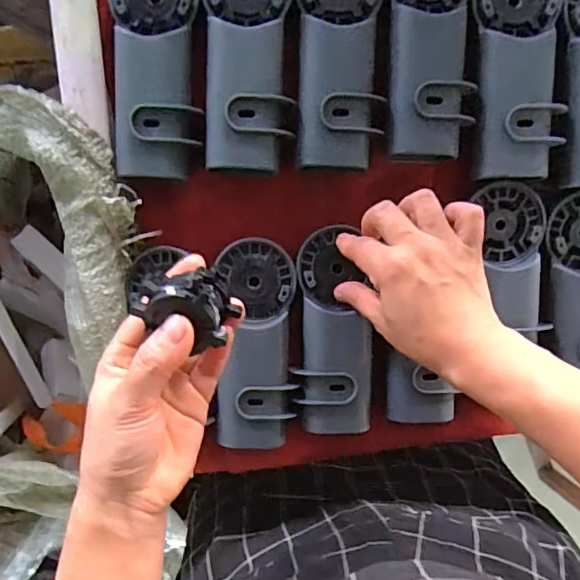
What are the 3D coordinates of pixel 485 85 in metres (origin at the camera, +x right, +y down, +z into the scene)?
(0.144, -0.149, 0.397)

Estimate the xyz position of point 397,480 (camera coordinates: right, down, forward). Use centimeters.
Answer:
(10.6, 18.9, 48.9)

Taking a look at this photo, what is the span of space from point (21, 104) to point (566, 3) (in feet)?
1.371

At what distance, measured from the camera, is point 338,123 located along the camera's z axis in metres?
0.383

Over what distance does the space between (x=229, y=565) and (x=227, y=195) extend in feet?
0.990

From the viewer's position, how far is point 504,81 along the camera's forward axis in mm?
393

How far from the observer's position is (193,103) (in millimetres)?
395

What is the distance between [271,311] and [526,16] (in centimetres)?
29.1

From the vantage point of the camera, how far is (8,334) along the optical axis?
511 mm

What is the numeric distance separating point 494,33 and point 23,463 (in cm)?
57.1

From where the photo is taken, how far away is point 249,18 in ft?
1.294

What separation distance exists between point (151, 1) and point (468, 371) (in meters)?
0.345

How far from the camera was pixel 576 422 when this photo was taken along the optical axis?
27.5 centimetres

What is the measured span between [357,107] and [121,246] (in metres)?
0.205

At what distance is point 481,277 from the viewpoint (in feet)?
1.119

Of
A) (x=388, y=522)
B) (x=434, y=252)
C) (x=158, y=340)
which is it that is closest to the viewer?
(x=158, y=340)

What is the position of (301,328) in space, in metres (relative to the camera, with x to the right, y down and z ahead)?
(0.009, 0.032, 0.404)

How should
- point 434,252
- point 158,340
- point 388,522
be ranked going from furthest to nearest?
point 388,522 → point 434,252 → point 158,340

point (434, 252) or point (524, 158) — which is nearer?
point (434, 252)

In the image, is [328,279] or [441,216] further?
[328,279]

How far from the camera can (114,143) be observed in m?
0.396

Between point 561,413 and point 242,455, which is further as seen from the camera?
point 242,455

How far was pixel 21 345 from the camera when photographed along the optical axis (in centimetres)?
51.9
